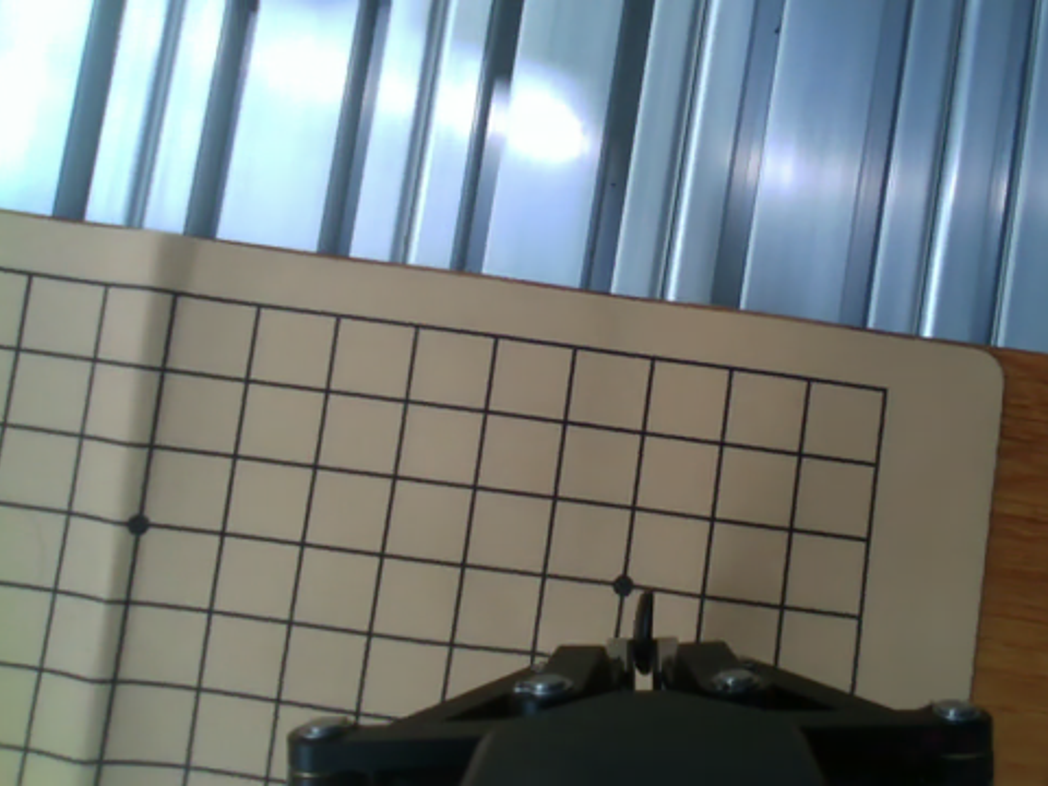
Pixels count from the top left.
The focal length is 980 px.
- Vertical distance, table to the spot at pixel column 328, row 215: 0.000 m.
